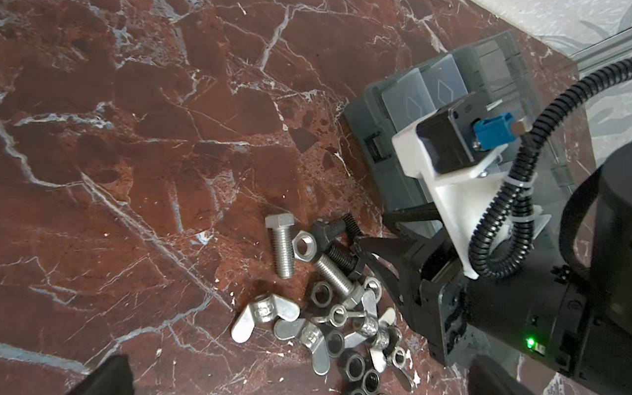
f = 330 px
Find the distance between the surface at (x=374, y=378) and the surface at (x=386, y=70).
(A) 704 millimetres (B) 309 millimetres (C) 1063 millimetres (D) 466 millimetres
B

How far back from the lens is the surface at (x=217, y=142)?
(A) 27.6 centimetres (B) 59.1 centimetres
A

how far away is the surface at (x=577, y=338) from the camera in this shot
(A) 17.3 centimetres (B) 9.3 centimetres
A

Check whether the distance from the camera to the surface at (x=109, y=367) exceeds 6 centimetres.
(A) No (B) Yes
B

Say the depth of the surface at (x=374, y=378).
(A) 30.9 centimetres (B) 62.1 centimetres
A

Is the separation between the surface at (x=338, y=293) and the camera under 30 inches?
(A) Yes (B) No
A

